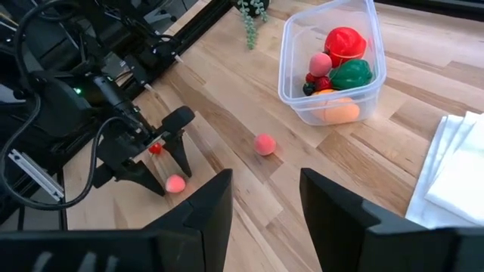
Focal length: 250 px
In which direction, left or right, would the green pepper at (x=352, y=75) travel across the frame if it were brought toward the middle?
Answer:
left
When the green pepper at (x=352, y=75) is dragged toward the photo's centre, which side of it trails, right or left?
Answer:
right
